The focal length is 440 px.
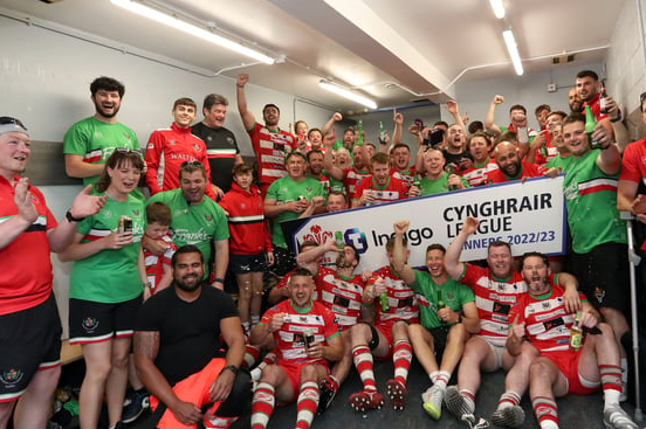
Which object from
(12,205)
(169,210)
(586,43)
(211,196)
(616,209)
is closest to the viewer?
(12,205)

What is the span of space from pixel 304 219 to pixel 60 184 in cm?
215

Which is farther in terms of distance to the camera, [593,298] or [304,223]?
[304,223]

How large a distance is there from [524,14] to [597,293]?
120 inches

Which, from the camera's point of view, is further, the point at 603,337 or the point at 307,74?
the point at 307,74

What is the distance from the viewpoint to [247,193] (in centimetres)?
410

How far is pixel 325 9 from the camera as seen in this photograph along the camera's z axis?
3.48 metres

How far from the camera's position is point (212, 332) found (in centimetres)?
273

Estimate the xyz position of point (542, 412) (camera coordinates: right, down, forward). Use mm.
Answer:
(1183, 1063, 2288)

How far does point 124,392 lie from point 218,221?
1317 millimetres

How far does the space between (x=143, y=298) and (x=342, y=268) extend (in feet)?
4.68

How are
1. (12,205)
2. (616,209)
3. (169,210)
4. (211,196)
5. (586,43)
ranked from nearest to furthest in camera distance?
(12,205), (616,209), (169,210), (211,196), (586,43)

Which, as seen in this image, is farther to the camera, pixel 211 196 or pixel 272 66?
pixel 272 66

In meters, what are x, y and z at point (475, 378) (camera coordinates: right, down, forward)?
(0.97, 1.03, 2.71)

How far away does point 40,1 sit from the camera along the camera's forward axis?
359 cm

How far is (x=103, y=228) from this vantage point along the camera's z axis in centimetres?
269

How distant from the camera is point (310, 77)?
20.7ft

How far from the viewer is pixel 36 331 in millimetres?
2177

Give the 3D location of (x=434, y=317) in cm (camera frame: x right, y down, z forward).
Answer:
(84, 76, 320)

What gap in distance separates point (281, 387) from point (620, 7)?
15.4 ft

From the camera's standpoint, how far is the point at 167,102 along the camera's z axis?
17.0 ft

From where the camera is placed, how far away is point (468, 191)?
129 inches

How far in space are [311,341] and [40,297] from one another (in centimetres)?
154
